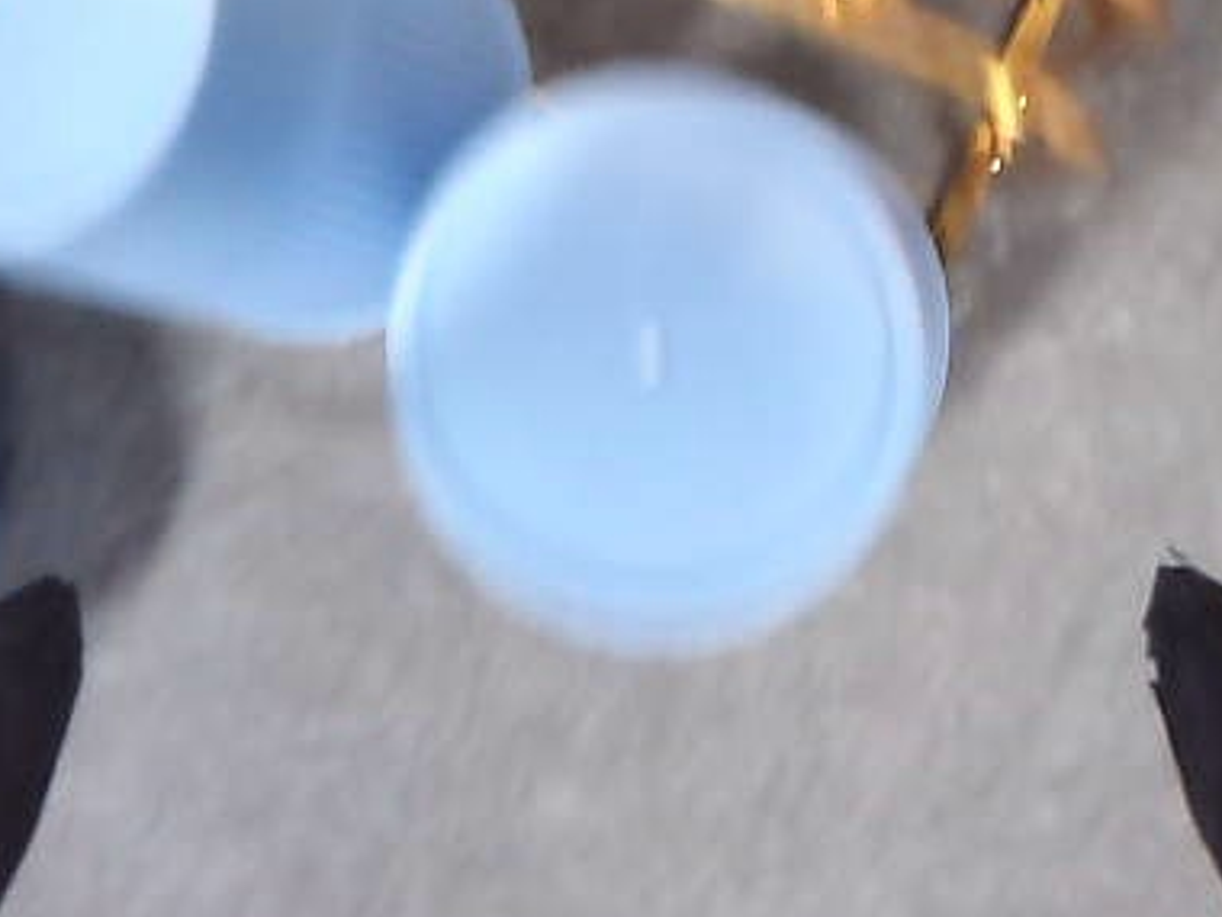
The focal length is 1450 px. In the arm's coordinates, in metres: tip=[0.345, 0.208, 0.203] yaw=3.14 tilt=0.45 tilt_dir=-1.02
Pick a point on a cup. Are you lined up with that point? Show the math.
Cup: at (670, 310)
Going straight down, the gripper lands at: (686, 561)
Error right in the picture ~ -0.002 m
Error up in the picture ~ 0.026 m
Picture right, in the arm's axes = (cos(yaw), sin(yaw)) = (cos(3.14), sin(3.14)) = (-1.000, 0.002)
Picture up, in the arm's axes = (-sin(yaw), cos(yaw)) = (-0.002, -1.000)
Move = error right * picture right + error up * picture up = -0.002 * (-1.000, 0.002) + 0.026 * (-0.002, -1.000) = (0.002, -0.026) m
Target = tip + move = (0.345, 0.208) + (0.002, -0.026) = (0.347, 0.182) m
Length of the move = sqrt(0.002**2 + (-0.026)**2) = 0.026 m
Lined up (within 0.02 m)? 0.026 >= 0.02, so no
